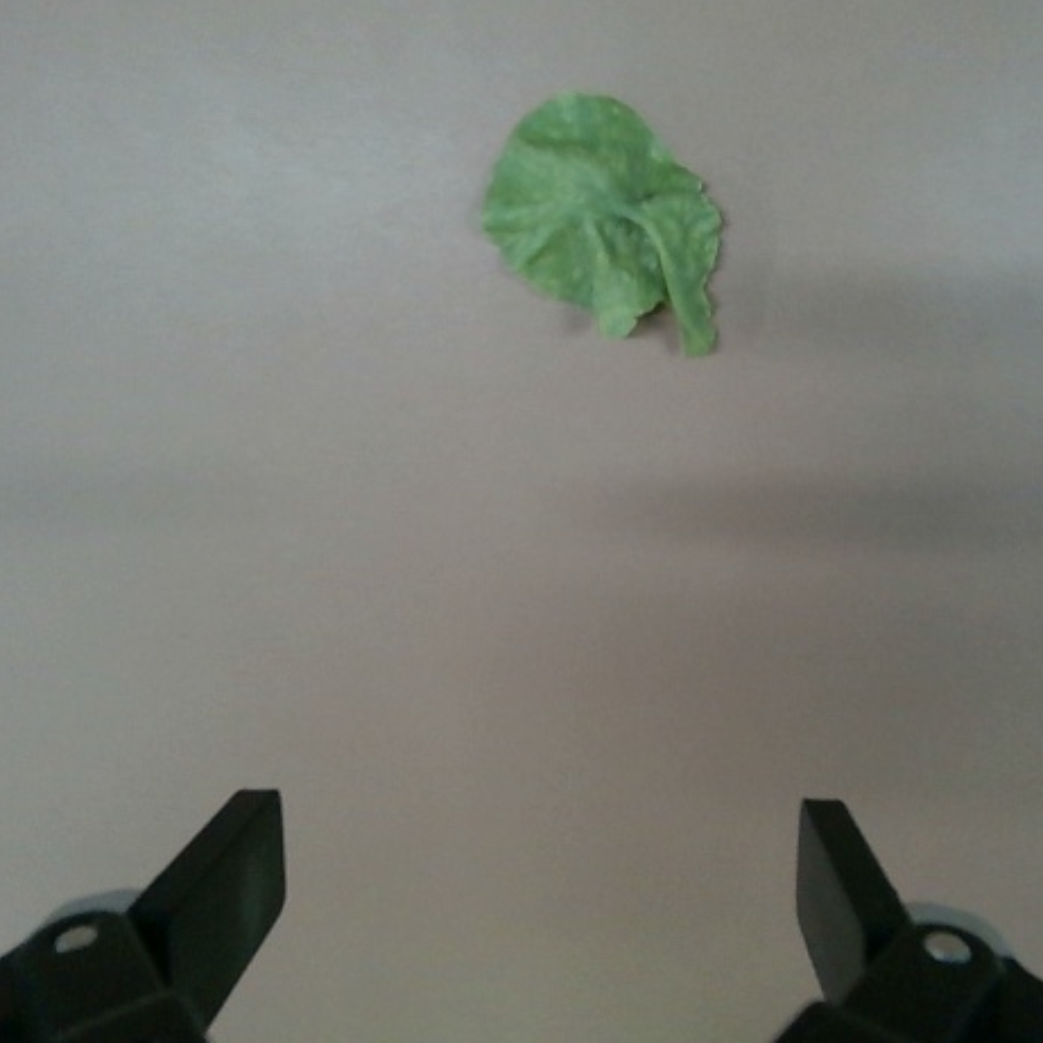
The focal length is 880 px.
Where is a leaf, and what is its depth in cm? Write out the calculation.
Pixel: (607, 227)
Edge pixels: (506, 145), (706, 282)
Size in pixels = √((706 - 506)² + (282 - 145)²) = 242 px
Real size ≈ 11.4 cm
Distance = focal length × real size / size in pixels = 880 × 11.4 / 242 = 41.5 cm
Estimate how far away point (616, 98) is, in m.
0.409
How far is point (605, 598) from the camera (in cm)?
48.2
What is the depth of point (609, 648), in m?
0.491
